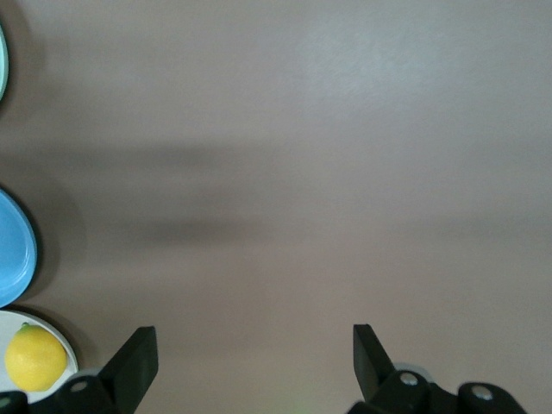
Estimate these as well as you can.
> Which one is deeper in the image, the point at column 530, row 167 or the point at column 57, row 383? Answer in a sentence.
Between the point at column 57, row 383 and the point at column 530, row 167, the object deeper in the scene is the point at column 57, row 383.
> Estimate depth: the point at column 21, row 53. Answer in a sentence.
The distance from the camera to the point at column 21, row 53 comes out to 375 mm.
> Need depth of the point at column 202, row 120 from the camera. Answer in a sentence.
The point at column 202, row 120 sits 393 mm from the camera.
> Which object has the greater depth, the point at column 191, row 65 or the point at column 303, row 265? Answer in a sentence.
Between the point at column 191, row 65 and the point at column 303, row 265, the one lying at greater depth is the point at column 303, row 265.
